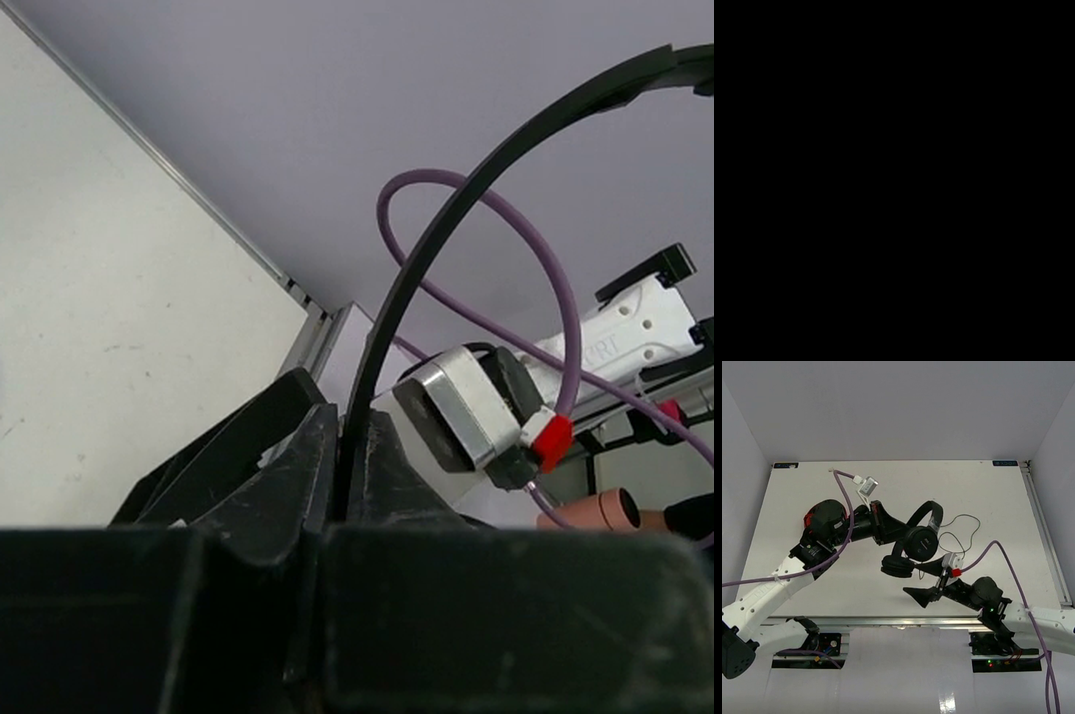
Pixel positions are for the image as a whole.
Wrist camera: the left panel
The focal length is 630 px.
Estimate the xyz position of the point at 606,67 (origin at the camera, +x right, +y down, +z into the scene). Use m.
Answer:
(0.242, -0.281, 0.597)

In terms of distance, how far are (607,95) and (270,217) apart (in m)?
0.68

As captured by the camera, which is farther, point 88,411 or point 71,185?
point 71,185

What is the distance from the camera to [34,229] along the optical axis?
0.53 metres

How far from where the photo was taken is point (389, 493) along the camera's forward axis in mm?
92

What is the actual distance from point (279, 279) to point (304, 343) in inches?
3.83

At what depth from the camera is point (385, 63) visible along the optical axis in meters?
0.64

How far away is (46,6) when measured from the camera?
0.67m

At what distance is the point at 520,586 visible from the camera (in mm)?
32

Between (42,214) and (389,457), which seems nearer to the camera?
(389,457)

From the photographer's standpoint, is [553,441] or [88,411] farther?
[88,411]

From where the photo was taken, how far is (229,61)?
2.190ft

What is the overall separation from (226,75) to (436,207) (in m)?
0.27

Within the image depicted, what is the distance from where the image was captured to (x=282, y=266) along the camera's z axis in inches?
31.71

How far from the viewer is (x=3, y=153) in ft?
1.78

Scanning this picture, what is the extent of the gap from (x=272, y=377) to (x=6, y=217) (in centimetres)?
28.2

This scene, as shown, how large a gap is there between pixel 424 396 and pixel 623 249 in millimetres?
573

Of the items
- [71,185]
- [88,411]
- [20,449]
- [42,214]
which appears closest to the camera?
[20,449]

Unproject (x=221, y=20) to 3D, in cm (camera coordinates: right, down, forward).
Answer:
(-13.9, -34.7, 64.5)

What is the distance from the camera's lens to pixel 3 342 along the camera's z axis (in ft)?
1.53

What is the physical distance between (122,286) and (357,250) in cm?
30.2

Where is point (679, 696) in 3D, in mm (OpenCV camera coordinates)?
(15, 16, 29)

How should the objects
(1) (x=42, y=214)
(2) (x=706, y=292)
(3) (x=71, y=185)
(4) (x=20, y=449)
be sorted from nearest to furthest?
(4) (x=20, y=449) → (1) (x=42, y=214) → (3) (x=71, y=185) → (2) (x=706, y=292)
